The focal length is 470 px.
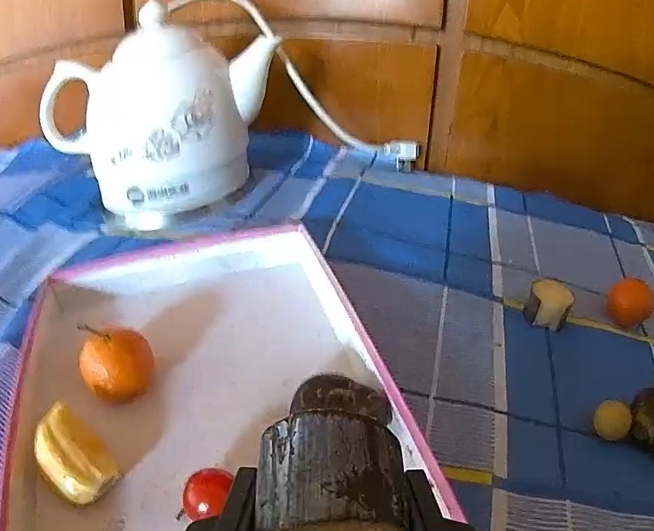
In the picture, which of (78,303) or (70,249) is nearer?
(78,303)

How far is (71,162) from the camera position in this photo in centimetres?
54.2

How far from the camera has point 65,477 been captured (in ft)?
0.539

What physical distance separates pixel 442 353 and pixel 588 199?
1.165ft

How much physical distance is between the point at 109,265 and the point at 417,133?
1.187 ft

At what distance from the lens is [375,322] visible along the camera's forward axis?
0.292m

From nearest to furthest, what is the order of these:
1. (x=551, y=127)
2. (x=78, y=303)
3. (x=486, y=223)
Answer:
(x=78, y=303)
(x=486, y=223)
(x=551, y=127)

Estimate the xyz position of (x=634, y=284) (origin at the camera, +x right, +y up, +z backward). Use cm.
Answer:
(23.1, -0.4, -29.9)

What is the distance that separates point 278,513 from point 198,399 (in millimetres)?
160

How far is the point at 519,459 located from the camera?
210mm

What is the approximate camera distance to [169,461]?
199mm

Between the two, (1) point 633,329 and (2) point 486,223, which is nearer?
(1) point 633,329

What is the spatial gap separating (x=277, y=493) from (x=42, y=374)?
0.695 ft

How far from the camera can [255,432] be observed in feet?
0.707

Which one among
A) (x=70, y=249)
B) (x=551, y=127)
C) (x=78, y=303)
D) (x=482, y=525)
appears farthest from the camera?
(x=551, y=127)

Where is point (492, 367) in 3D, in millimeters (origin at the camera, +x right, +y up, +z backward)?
(100, -59, -266)

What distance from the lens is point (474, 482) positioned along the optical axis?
0.197 metres

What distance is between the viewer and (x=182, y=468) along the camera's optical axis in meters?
0.196

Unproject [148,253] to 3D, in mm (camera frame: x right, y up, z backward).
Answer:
(-121, 11, -305)

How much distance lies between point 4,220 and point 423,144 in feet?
1.499

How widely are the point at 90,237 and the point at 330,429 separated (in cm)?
35.4

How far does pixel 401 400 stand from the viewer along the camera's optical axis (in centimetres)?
19.9
